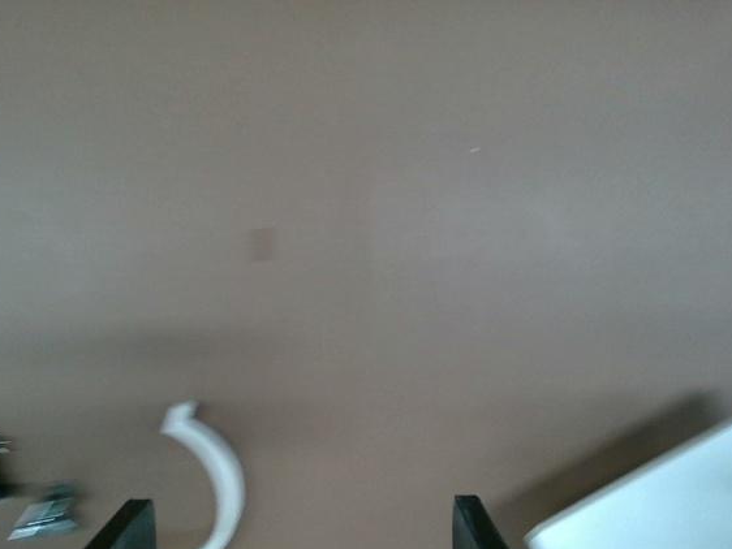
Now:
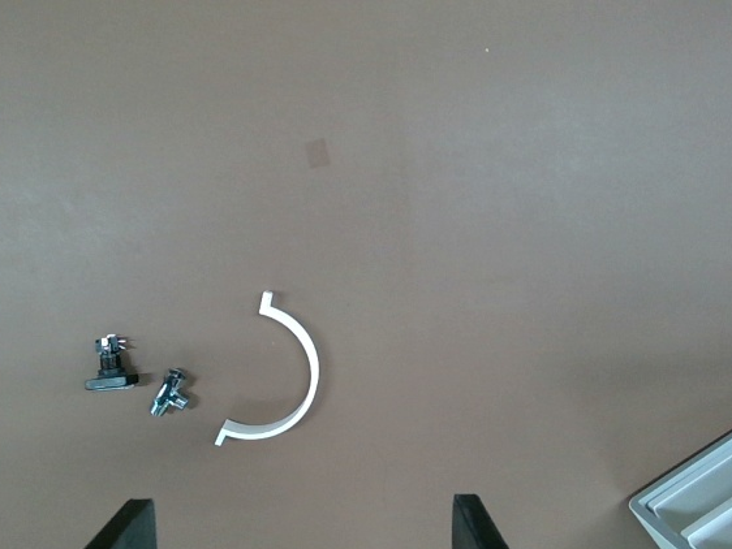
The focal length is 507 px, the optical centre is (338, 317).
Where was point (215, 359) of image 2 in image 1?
[113, 474]
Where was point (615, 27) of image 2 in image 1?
[619, 145]
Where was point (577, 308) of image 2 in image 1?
[551, 457]
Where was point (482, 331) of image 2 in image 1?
[438, 472]
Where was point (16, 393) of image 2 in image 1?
out of view
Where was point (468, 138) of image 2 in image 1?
[442, 248]
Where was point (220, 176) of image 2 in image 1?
[144, 258]
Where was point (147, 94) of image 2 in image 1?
[66, 151]
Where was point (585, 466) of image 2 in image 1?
out of view
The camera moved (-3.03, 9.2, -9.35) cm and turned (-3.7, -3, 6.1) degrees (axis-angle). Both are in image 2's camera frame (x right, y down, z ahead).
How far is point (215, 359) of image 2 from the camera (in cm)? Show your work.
In image 1: (113, 474)
Lens distortion: small
Without the rotation = (113, 474) rotated by (3.7, 3, -6.1) degrees = (163, 457)
Disparity in y = 457 - 359 = 98 px
Pixels from centre = 457 - 317 = 140 px
Depth = (focal length · move down - pixels from centre · move ahead) / disparity = (507 · 9.2 - 140 · (-9.35)) / 98 = (4664.4 - (-1309)) / 98 = 5973.4 / 98 = 61.0 cm
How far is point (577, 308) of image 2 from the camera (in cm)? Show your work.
In image 1: (551, 457)
Lens distortion: small
Without the rotation = (551, 457) rotated by (3.7, 3, -6.1) degrees = (592, 400)
Disparity in y = 400 - 308 = 92 px
Pixels from centre = 400 - 317 = 83 px
Depth = (focal length · move down - pixels from centre · move ahead) / disparity = (507 · 9.2 - 83 · (-9.35)) / 92 = (4664.4 - (-776.05)) / 92 = 5440.45 / 92 = 59.1 cm
